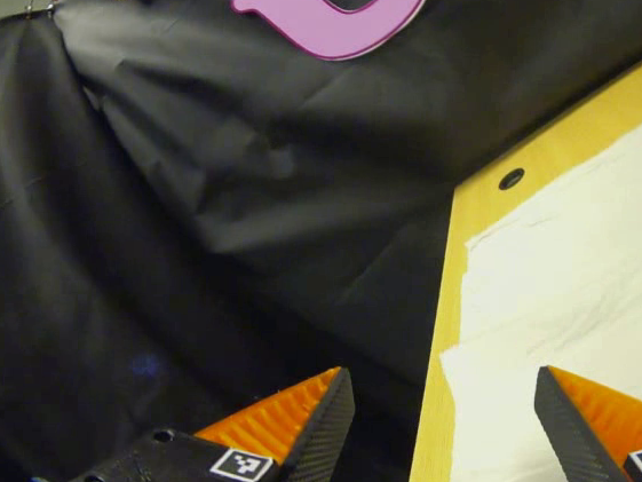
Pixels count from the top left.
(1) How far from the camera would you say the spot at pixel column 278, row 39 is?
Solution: 540 mm
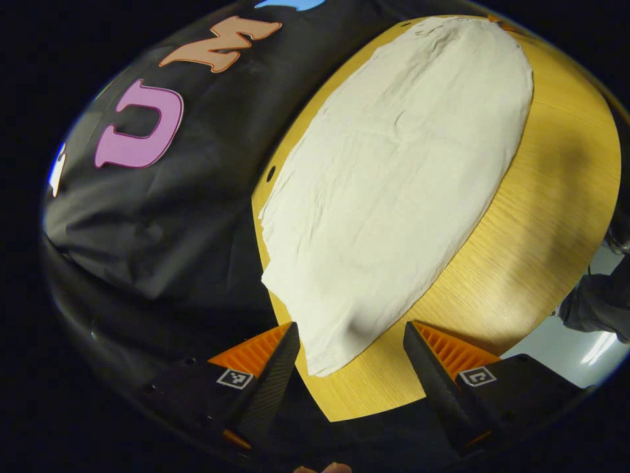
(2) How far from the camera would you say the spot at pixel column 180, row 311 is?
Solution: 569 mm
